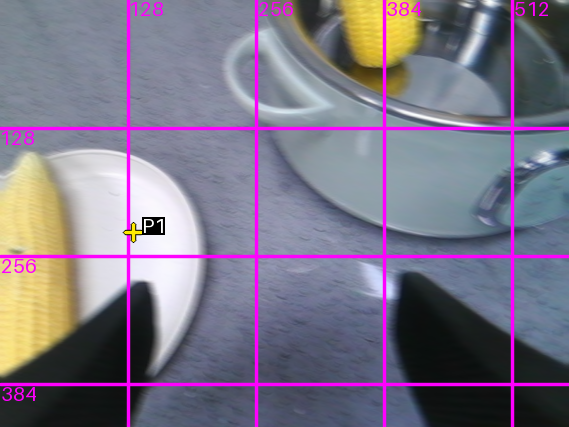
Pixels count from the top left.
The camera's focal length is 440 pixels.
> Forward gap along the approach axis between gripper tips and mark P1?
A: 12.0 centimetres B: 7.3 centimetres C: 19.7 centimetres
C
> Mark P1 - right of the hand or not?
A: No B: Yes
A
